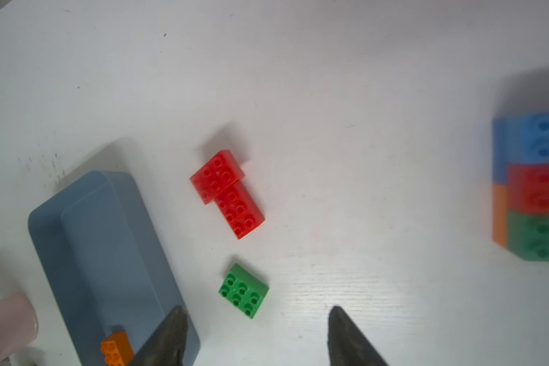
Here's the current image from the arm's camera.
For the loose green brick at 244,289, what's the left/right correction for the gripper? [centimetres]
left by 1.1 centimetres
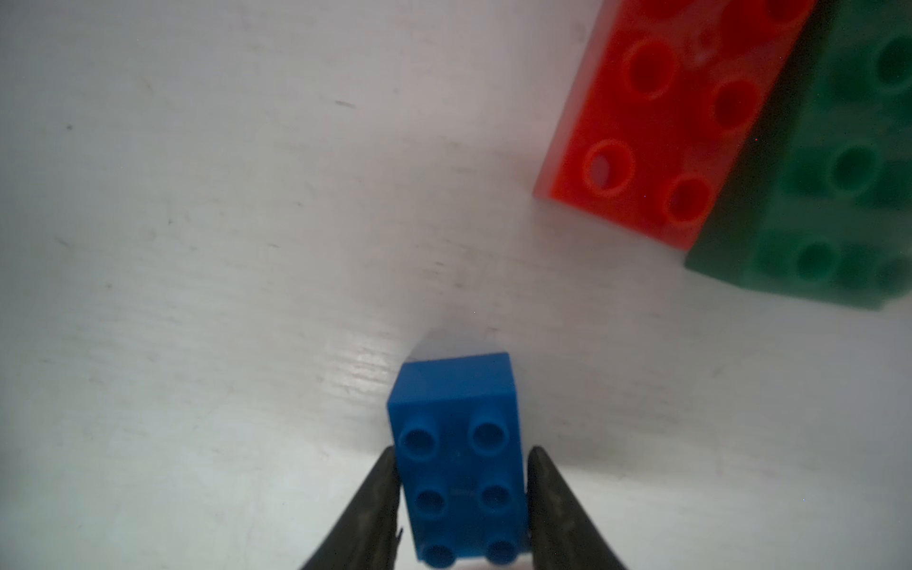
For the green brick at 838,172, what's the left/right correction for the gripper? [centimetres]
right by 7.4 centimetres
